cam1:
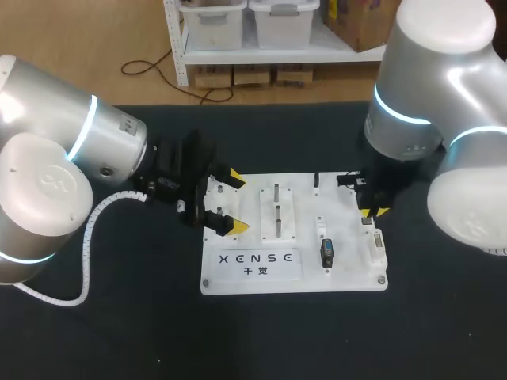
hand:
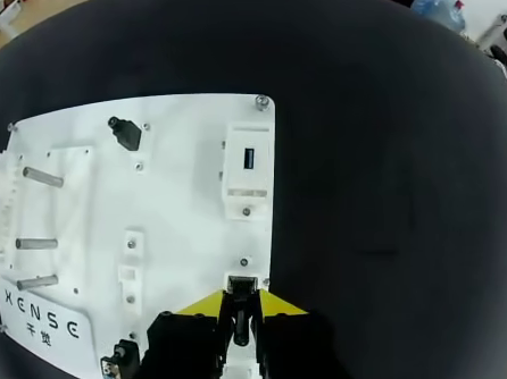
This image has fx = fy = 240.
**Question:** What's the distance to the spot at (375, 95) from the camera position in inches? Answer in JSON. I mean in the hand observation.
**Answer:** {"estimate_in": 7}

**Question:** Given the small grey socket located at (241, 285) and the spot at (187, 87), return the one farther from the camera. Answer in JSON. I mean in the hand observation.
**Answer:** {"estimate": "spot at (187, 87)"}

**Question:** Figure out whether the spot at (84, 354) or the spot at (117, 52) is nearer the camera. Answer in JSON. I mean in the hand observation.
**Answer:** {"estimate": "spot at (84, 354)"}

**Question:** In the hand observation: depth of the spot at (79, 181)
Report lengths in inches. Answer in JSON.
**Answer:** {"estimate_in": 6}

